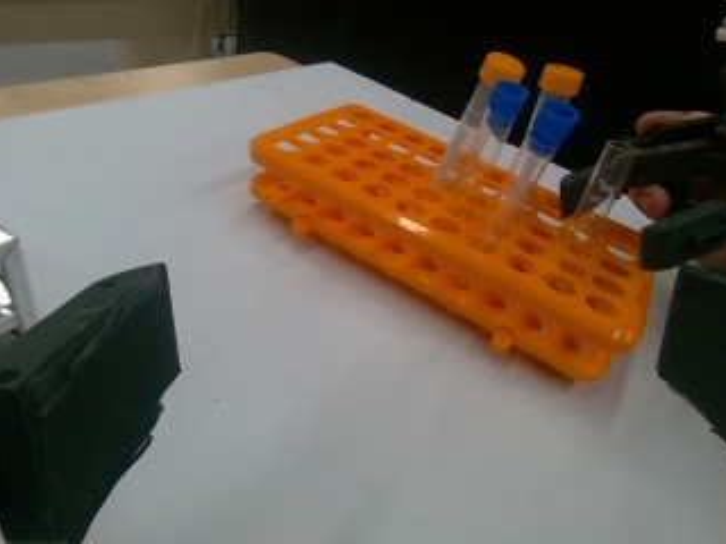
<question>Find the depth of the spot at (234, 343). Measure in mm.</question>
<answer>241</answer>
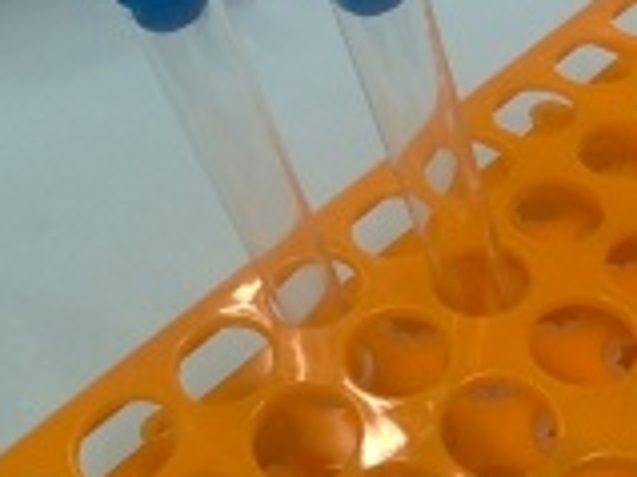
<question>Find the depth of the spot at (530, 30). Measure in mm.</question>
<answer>301</answer>
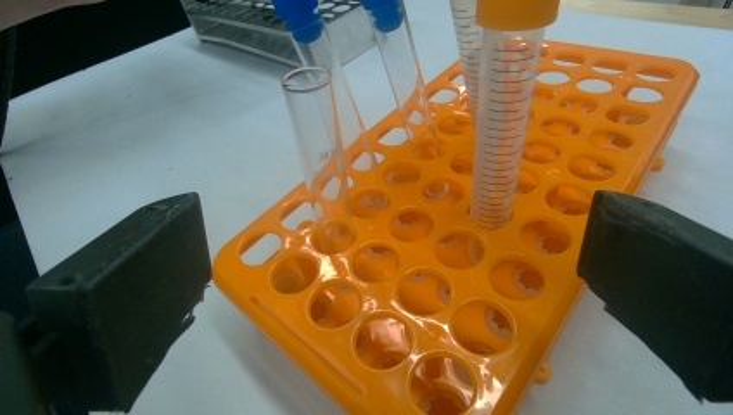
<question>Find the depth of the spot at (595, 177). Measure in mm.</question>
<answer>158</answer>
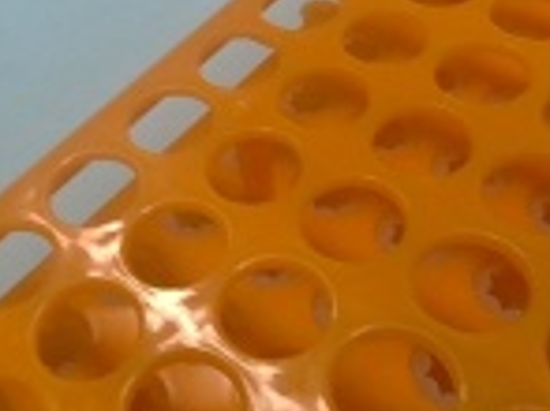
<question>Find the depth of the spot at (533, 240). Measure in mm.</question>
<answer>144</answer>
